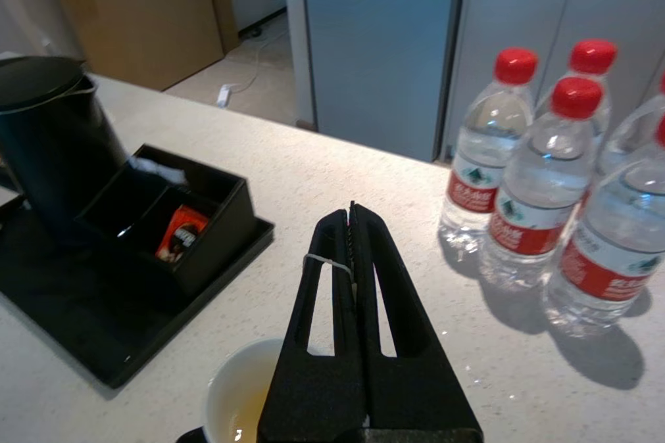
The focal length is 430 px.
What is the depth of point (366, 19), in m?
1.46
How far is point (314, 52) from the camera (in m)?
1.67
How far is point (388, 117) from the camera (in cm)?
163.9
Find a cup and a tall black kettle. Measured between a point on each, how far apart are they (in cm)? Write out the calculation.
Cup: at (238, 386), depth ≈ 30.5 cm
Tall black kettle: at (31, 104), depth ≈ 40.7 cm
Difference in the image plane ≈ 32.4 cm
Depth difference = 40.7 − 30.5 = 10.2 cm
Straight-line distance = √(difference in the image plane² + depth difference²) = √(32.4² + 10.2²) = 34.0 cm
